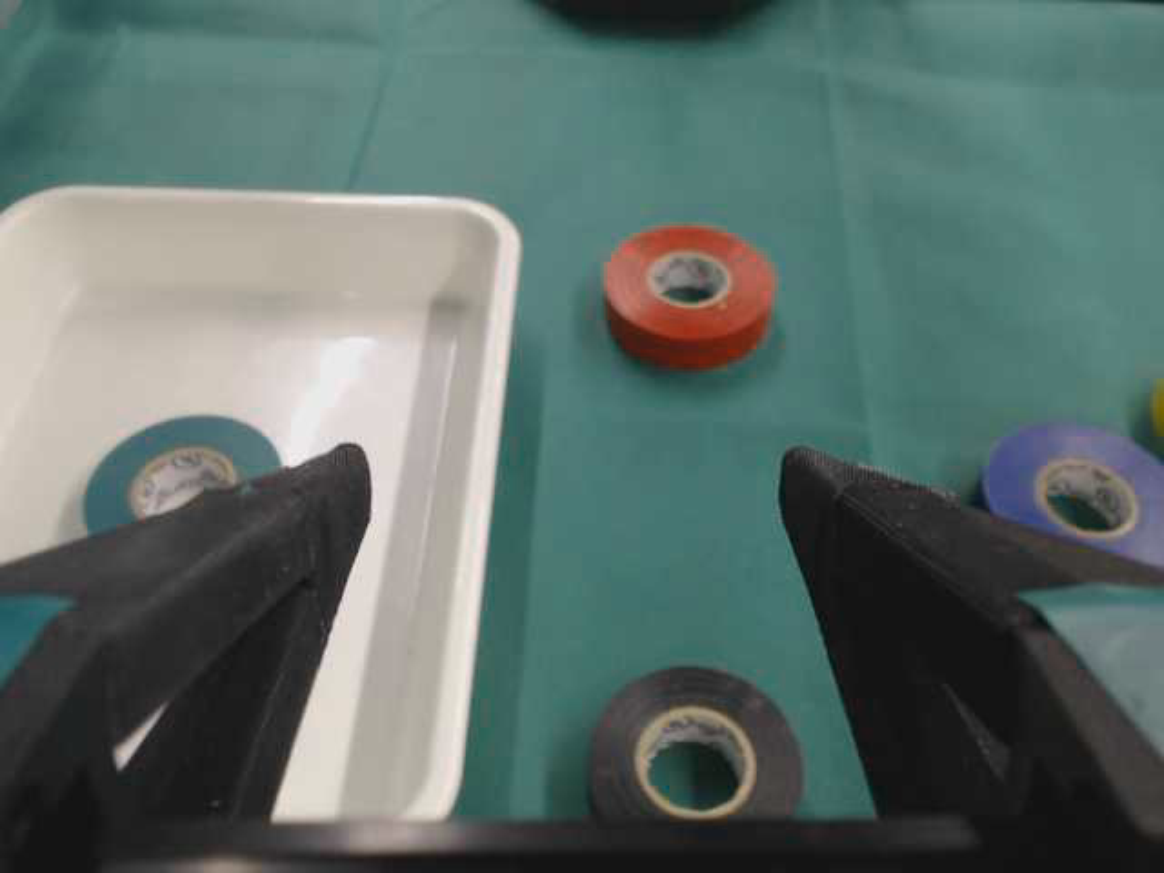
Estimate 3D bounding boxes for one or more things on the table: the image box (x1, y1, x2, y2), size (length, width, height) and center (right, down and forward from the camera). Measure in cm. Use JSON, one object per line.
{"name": "red tape roll", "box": [604, 226, 777, 369], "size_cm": [7.2, 7.1, 1.9], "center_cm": [4.7, -6.0, 51.2]}

